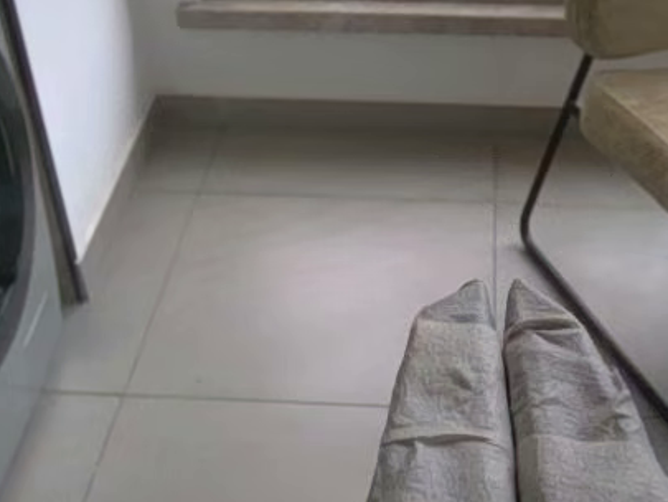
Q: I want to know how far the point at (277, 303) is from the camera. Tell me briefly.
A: About 1.8 m from the camera.
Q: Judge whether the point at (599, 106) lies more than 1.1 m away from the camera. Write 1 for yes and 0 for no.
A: 1
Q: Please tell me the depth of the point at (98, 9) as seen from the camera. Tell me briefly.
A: 1.9 m, roughly.
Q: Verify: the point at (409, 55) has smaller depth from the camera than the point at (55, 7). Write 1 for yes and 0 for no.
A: 0
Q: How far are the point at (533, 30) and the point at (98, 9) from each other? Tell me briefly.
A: Estimated: 0.8 m.
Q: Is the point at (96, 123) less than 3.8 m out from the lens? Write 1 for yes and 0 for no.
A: 1
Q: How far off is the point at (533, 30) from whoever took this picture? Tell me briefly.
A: Roughly 2.1 m from the viewpoint.
